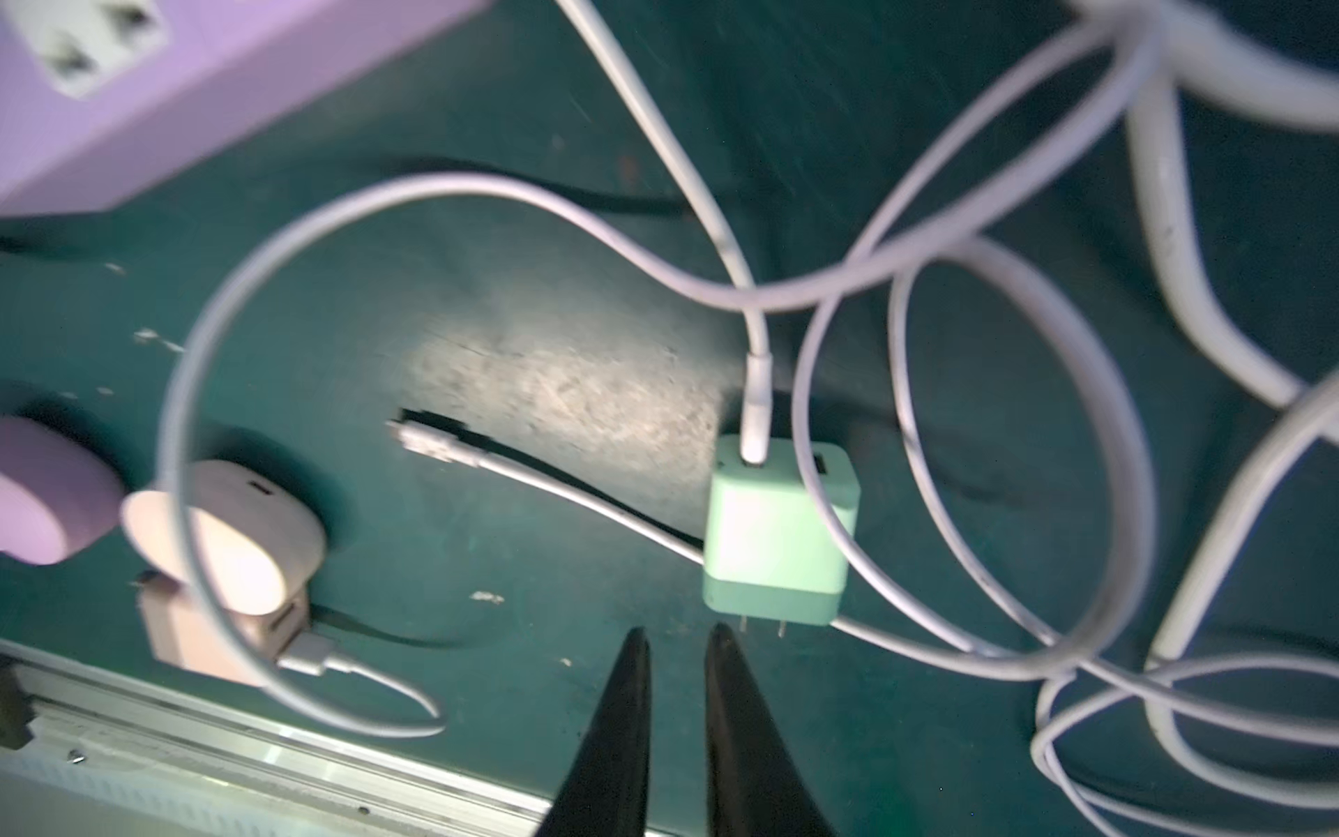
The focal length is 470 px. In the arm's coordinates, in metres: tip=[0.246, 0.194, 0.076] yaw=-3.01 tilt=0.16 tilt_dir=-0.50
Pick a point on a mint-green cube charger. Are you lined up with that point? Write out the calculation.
Mint-green cube charger: pixel (774, 562)
Spot straight below the gripper: (698, 477)
Offset right in the picture ≈ 0.024 m
Offset up in the picture ≈ -0.009 m
Picture right, in the arm's axes = (cos(yaw), sin(yaw)) = (cos(-3.01), sin(-3.01)) = (-0.991, -0.131)
Picture up, in the arm's axes = (-sin(yaw), cos(yaw)) = (0.131, -0.991)
Move = offset right * picture right + offset up * picture up = 0.024 * (-0.991, -0.131) + (-0.009) * (0.131, -0.991) = (-0.025, 0.006) m
New position = tip + move = (0.246, 0.194) + (-0.025, 0.006) = (0.221, 0.200) m
Length of the move = sqrt((-0.025)^2 + 0.006^2) = 0.026 m
Lined up (within 0.02 m)? 0.026 >= 0.02, so no
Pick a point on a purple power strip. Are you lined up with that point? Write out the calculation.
Purple power strip: pixel (248, 59)
Spot straight below the gripper: (698, 477)
Offset right in the picture ≈ -0.103 m
Offset up in the picture ≈ 0.108 m
Picture right, in the arm's axes = (cos(yaw), sin(yaw)) = (cos(-3.01), sin(-3.01)) = (-0.991, -0.131)
Picture up, in the arm's axes = (-sin(yaw), cos(yaw)) = (0.131, -0.991)
Move = offset right * picture right + offset up * picture up = -0.103 * (-0.991, -0.131) + 0.108 * (0.131, -0.991) = (0.116, -0.094) m
New position = tip + move = (0.246, 0.194) + (0.116, -0.094) = (0.362, 0.100) m
Length of the move = sqrt(0.116^2 + (-0.094)^2) = 0.149 m
Lined up (within 0.02 m)? 0.149 >= 0.02, so no
